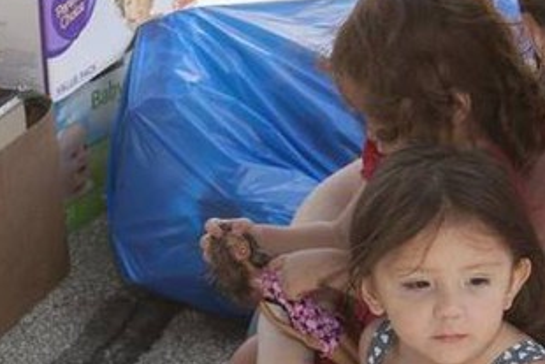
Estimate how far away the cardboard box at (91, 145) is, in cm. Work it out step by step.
Opposite edges: (100, 74), (74, 229)
Real span ≈ 36.7 cm
Span in pixels = √((100 - 74)² + (229 - 74)²) = 157 px
Focal length ≈ 1460 px
Depth = focal length · real span / span in pixels = 1460 · 36.7 / 157 = 341.3 cm
